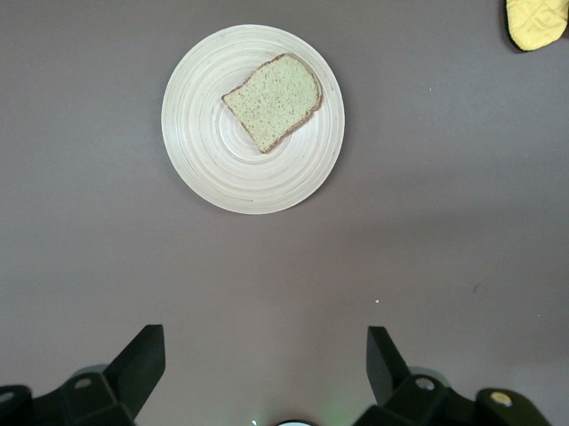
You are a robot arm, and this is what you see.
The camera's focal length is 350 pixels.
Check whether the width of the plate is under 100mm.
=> No
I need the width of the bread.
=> Approximately 139mm
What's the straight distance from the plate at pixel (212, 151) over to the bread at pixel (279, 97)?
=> Approximately 148mm
